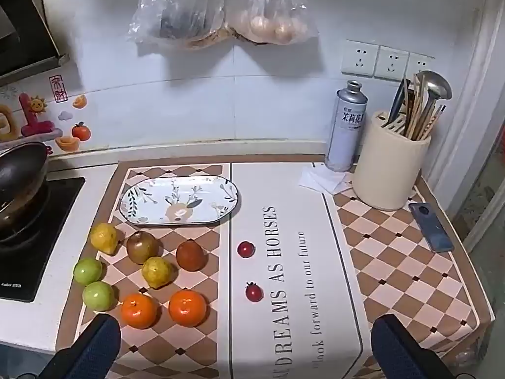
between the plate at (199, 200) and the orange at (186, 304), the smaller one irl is the orange.
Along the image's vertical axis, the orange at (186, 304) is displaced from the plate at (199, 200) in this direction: down.
